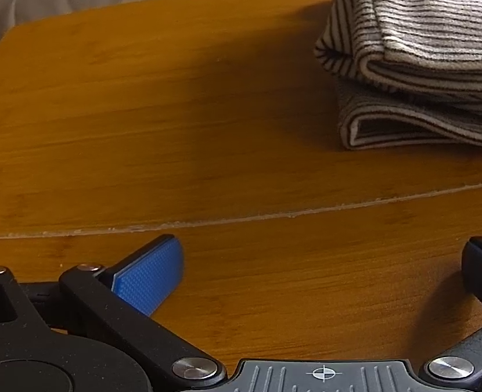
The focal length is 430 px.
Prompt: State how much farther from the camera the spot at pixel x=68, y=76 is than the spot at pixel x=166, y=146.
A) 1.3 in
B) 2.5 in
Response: B

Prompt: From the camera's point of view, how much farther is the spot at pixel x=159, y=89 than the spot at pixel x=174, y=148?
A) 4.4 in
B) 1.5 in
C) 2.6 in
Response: B

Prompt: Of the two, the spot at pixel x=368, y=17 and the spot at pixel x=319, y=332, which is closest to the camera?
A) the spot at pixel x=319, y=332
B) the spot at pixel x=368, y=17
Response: A

